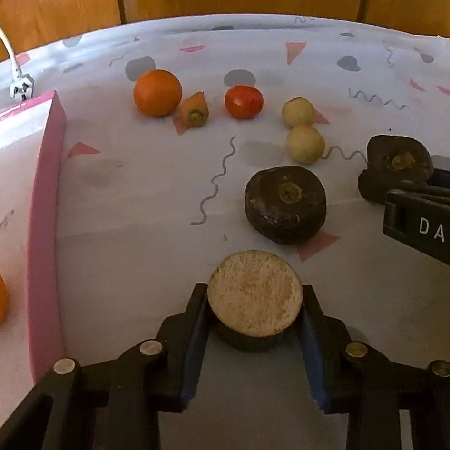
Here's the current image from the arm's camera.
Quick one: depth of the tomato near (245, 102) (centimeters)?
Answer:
About 20.8 centimeters
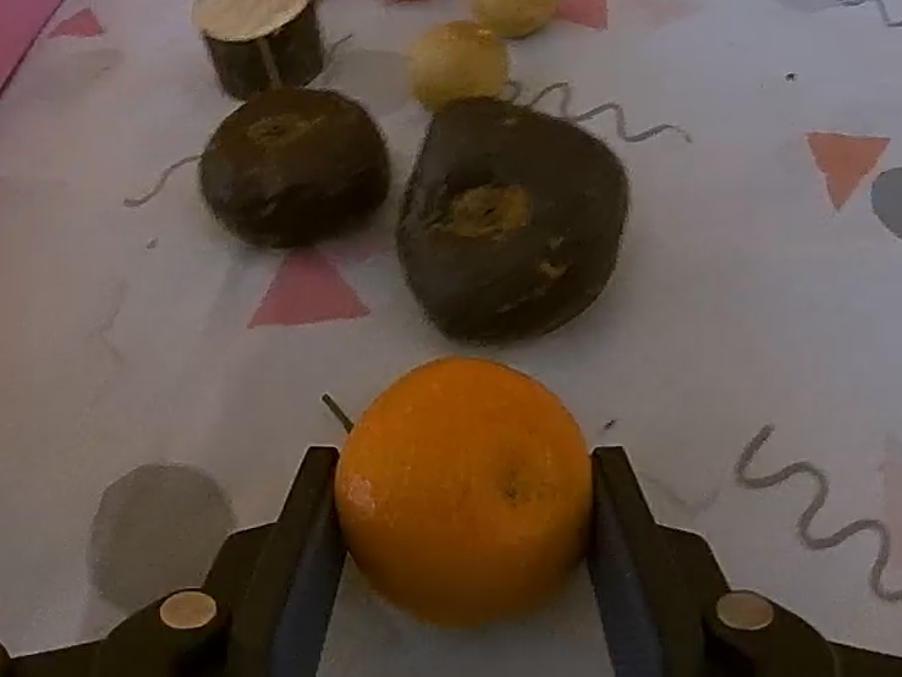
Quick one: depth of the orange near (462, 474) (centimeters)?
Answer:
About 9.9 centimeters
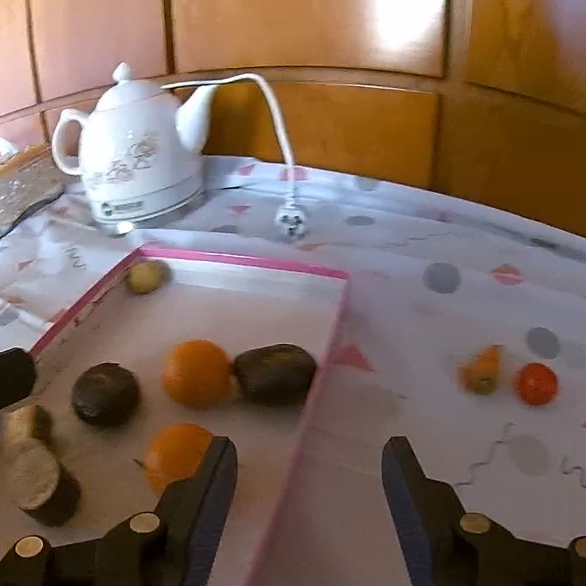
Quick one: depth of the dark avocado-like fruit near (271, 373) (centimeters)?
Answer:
About 21.4 centimeters
